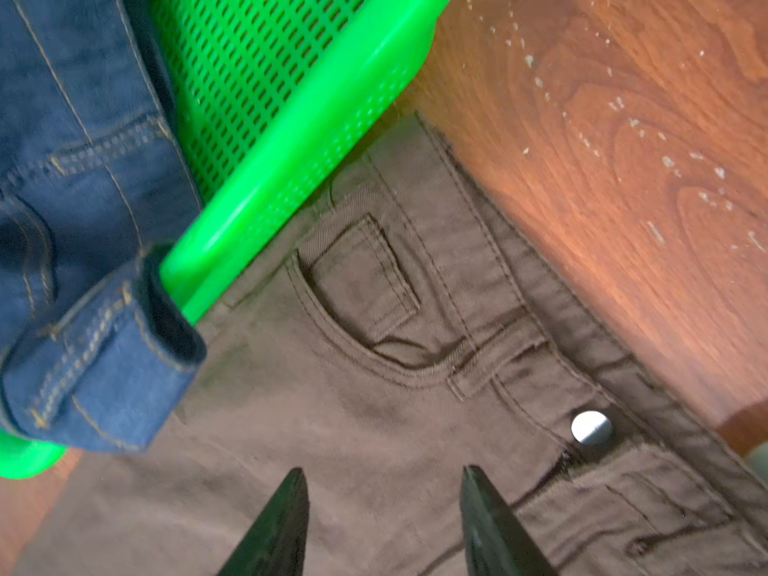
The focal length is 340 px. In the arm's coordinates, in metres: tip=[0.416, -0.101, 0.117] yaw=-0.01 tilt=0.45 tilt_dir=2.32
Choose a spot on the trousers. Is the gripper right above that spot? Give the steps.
Trousers: at (409, 352)
Going straight down, the gripper lands at: (451, 370)
Offset right in the image ≈ -0.025 m
Offset up in the image ≈ 0.007 m
Image right, in the arm's axes = (cos(yaw), sin(yaw)) = (cos(-0.01), sin(-0.01)) = (1.000, -0.010)
Image up, in the arm's axes = (-sin(yaw), cos(yaw)) = (0.010, 1.000)
Move = offset right × image right + offset up × image up = -0.025 × (1.000, -0.010) + 0.007 × (0.010, 1.000) = (-0.025, 0.007) m
New position = tip + move = (0.416, -0.101) + (-0.025, 0.007) = (0.391, -0.094) m
Distance to move = √((-0.025)² + 0.007²) = 0.026 m
Lined up (within 0.02 m)? 0.026 ≥ 0.02, so no
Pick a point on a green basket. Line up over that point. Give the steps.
Green basket: at (288, 74)
Going straight down, the gripper lands at: (451, 370)
Offset right in the image ≈ -0.092 m
Offset up in the image ≈ 0.150 m
Image right, in the arm's axes = (cos(yaw), sin(yaw)) = (cos(-0.01), sin(-0.01)) = (1.000, -0.010)
Image up, in the arm's axes = (-sin(yaw), cos(yaw)) = (0.010, 1.000)
Move = offset right × image right + offset up × image up = -0.092 × (1.000, -0.010) + 0.150 × (0.010, 1.000) = (-0.090, 0.151) m
New position = tip + move = (0.416, -0.101) + (-0.090, 0.151) = (0.326, 0.050) m
Distance to move = √((-0.090)² + 0.151²) = 0.176 m
Lined up before moving (within 0.02 m)? 0.176 ≥ 0.02, so no
